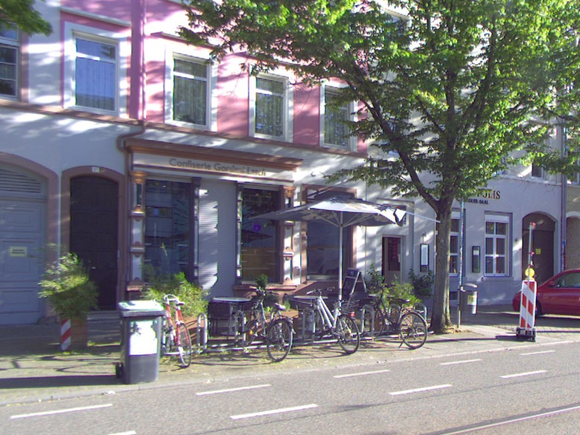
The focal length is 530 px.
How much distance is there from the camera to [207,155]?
14.4 metres

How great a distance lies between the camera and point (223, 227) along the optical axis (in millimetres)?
14858

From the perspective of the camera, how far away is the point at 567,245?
2207cm

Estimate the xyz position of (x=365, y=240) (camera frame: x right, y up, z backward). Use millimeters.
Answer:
(2442, -697, -16739)

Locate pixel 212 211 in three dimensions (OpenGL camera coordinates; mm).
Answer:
(-2045, 150, -14787)

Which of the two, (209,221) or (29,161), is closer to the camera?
(29,161)

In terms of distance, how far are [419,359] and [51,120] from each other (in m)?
9.99

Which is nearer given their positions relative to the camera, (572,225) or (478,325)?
(478,325)

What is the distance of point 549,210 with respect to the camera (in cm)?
2068

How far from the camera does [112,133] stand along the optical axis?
13.8 meters

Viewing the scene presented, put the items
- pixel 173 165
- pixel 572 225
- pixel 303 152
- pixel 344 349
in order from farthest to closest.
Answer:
pixel 572 225
pixel 303 152
pixel 173 165
pixel 344 349

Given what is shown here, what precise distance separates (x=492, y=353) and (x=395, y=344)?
1895 millimetres

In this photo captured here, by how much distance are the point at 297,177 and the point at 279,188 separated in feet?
2.41

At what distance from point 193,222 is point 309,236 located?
571 centimetres

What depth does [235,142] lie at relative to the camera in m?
15.1

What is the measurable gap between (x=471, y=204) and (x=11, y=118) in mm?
14149

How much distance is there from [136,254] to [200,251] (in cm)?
166

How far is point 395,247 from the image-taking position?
60.5 ft

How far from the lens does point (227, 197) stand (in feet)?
49.1

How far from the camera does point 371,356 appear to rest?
905 cm

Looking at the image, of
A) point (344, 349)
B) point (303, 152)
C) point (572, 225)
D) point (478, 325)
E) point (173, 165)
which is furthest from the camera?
point (572, 225)

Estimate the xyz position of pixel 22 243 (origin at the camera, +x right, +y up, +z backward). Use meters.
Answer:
(-6.07, -0.61, -13.07)

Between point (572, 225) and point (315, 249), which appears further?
point (572, 225)
